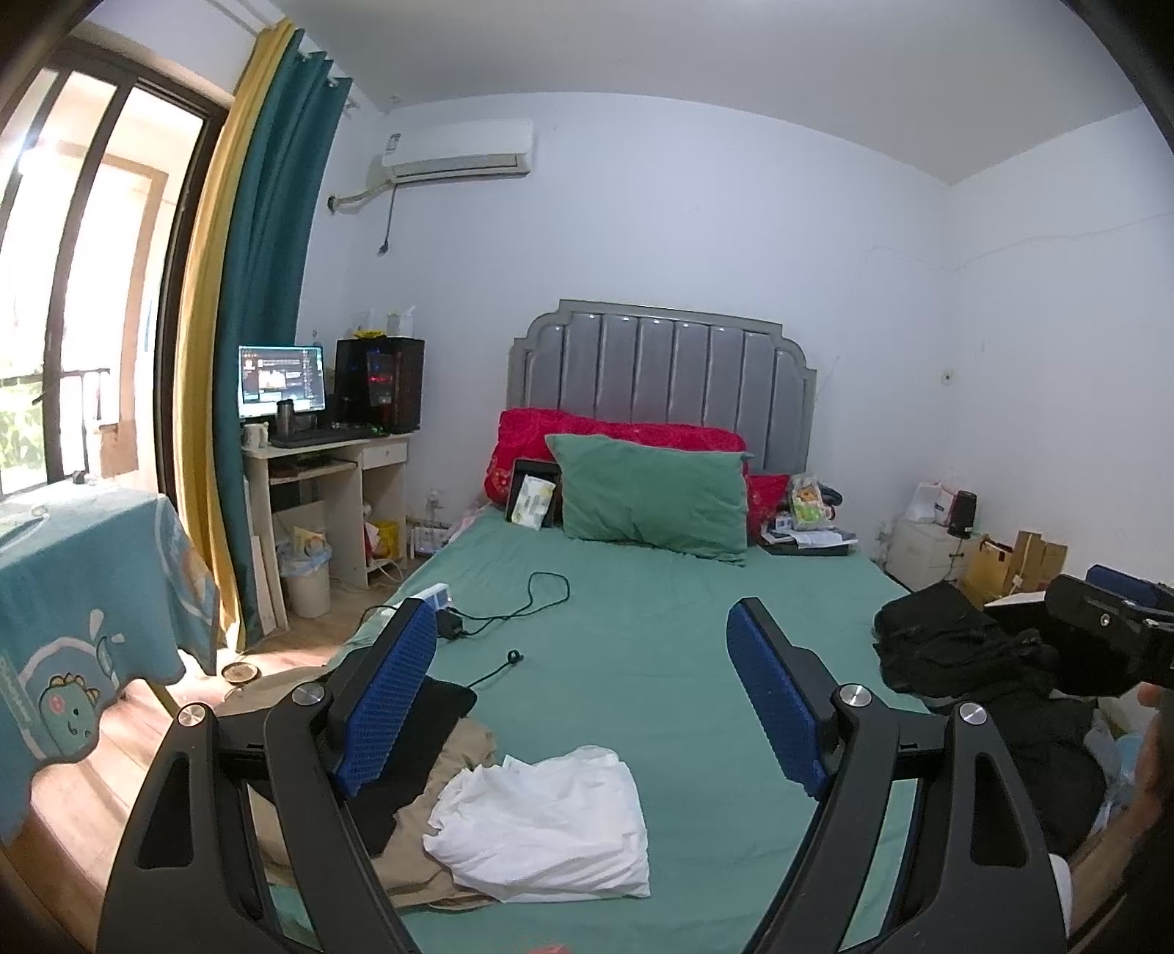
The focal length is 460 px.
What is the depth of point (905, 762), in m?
0.06
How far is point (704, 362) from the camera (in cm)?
194.1
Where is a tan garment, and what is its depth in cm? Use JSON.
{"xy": [475, 743], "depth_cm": 50.7}
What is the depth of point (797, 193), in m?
1.79
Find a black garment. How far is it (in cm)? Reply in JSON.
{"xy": [939, 650], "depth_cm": 65.0}
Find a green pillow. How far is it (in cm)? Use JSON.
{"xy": [682, 501], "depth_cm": 140.5}
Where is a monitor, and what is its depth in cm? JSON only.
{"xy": [275, 376], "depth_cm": 153.8}
